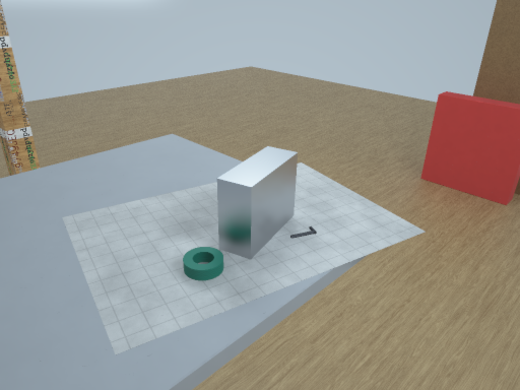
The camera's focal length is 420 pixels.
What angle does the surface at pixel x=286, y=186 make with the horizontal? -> about 90°
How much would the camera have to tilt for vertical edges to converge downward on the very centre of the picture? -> about 63°
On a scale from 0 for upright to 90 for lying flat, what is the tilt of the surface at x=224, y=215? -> about 0°
